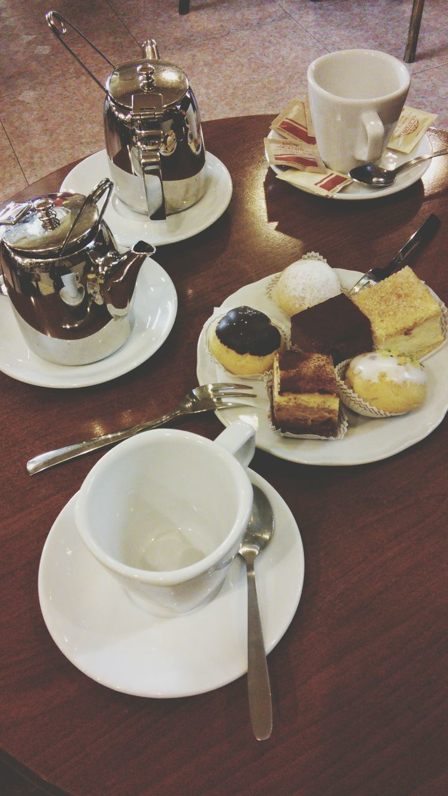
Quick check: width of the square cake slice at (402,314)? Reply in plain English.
To grasp the square cake slice at (402,314), the gripper must open about 0.049 metres.
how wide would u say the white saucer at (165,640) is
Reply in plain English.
The breadth of the white saucer at (165,640) is about 0.132 metres.
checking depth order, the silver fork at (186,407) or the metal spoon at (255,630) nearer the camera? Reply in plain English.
Weighing the silver fork at (186,407) against the metal spoon at (255,630) for camera distance, the nearer is the metal spoon.
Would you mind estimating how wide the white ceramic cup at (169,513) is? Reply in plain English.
For the white ceramic cup at (169,513), the width is 0.086 metres.
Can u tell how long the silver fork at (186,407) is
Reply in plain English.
The physical length of the silver fork at (186,407) comes to roughly 0.151 metres.
